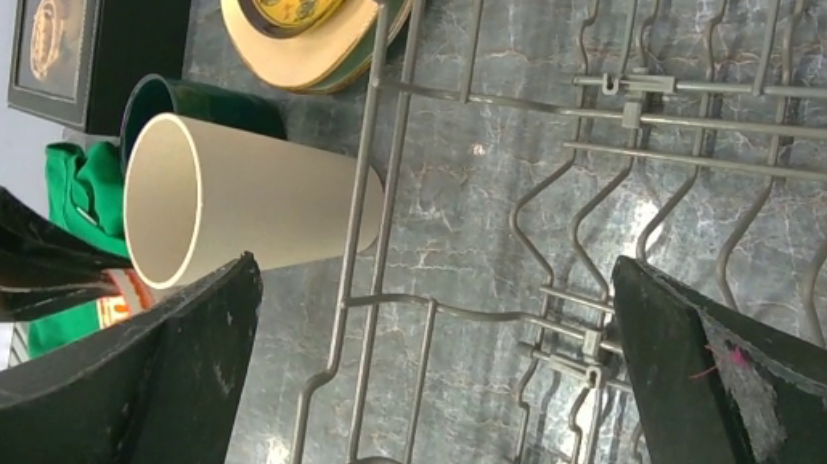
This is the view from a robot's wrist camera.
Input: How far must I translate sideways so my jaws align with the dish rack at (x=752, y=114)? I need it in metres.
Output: Maybe 0.126 m right.
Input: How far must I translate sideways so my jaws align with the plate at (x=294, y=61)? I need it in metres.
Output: Maybe 0.091 m left.
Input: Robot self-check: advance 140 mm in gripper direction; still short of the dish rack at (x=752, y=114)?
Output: no
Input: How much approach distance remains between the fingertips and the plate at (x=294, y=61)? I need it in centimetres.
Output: 23.9 cm forward.
